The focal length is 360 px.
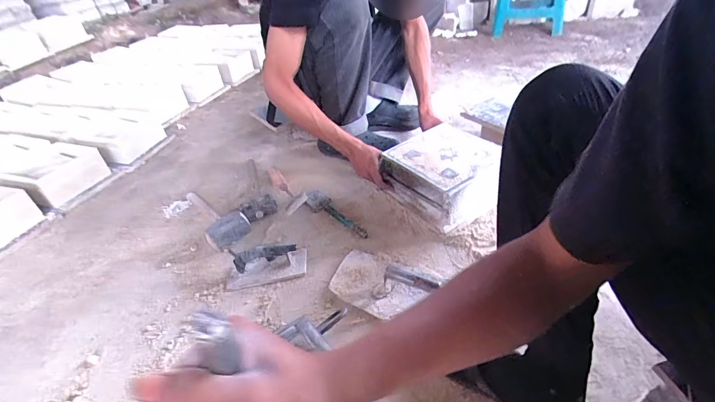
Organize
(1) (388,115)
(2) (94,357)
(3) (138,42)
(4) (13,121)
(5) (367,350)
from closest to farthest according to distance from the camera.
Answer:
(5) (367,350)
(2) (94,357)
(1) (388,115)
(4) (13,121)
(3) (138,42)

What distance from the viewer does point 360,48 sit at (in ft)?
2.835

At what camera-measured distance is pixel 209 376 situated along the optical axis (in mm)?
199

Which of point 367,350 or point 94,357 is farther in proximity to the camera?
point 94,357

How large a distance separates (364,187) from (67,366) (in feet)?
2.399

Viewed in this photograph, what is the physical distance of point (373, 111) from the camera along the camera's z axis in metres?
1.186

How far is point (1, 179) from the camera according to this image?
1044 mm

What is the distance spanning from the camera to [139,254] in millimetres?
897

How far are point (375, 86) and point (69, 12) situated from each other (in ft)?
5.451

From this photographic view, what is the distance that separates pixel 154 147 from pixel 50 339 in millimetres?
727

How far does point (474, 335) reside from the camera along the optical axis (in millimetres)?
288

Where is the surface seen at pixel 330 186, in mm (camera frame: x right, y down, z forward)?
(-77, -40, 1011)

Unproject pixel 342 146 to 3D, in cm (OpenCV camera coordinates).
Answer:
(-3.8, -13.5, 89.7)

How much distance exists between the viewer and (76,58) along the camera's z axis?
5.702ft

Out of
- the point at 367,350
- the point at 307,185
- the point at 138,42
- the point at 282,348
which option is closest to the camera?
the point at 282,348

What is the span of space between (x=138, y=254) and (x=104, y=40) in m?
1.507

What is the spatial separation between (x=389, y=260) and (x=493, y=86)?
1.066m

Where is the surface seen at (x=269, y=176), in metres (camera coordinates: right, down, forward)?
(-0.257, -0.072, 1.047)

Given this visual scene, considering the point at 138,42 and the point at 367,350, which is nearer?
the point at 367,350

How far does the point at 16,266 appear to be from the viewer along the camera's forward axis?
883 millimetres

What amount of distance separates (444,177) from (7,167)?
1280 mm

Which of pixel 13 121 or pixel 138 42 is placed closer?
pixel 13 121

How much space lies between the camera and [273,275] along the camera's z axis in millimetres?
788
